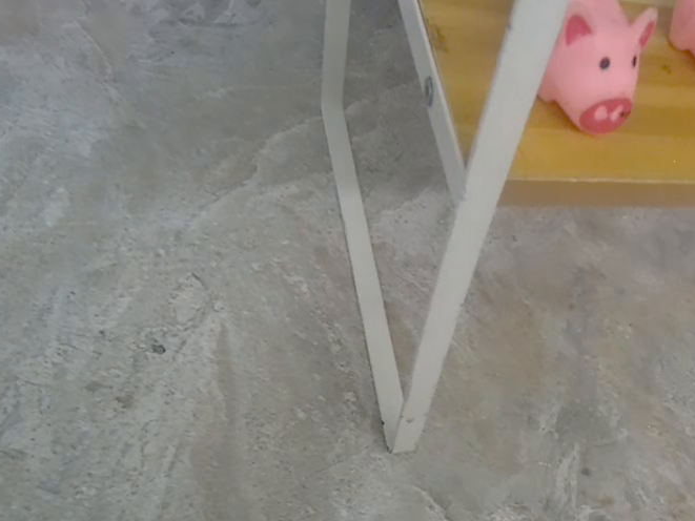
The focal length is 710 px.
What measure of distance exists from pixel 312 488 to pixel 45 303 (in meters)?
0.136

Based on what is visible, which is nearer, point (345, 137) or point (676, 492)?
point (676, 492)

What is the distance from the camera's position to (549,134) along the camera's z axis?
0.701 ft

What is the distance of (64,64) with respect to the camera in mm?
433

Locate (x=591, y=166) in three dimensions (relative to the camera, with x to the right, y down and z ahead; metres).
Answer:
(0.073, -0.027, 0.209)

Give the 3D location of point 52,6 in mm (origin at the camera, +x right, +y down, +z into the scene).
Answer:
(-141, -115, 456)

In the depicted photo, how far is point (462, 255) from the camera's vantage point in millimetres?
219

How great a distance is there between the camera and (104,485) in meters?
0.307

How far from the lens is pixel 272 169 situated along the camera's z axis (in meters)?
0.411

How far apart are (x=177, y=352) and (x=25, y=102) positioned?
14.7 centimetres

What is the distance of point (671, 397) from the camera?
354 millimetres

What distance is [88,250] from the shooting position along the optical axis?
0.371 m

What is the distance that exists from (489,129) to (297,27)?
1.023 feet

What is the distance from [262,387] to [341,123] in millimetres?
160

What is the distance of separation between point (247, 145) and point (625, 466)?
0.829 feet

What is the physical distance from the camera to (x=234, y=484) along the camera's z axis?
31.1 cm

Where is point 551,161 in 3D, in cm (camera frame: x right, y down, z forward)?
(6.0, -2.7, 20.8)

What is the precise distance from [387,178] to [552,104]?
0.660 ft

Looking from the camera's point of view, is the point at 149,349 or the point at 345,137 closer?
the point at 149,349

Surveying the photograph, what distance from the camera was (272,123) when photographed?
0.430 metres
